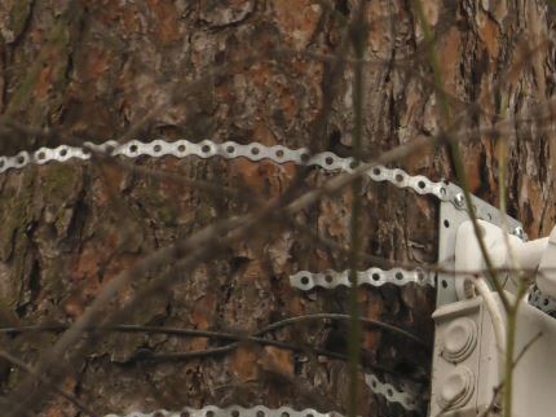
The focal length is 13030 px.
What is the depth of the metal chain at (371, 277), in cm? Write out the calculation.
Edge pixels: (289, 281), (437, 275)
Real span ≈ 9.6 cm
Span in the image = √((437 - 289)² + (281 - 275)²) = 148 px
Depth = focal length × real span / span in the image = 13030 × 9.6 / 148 = 845.2 cm
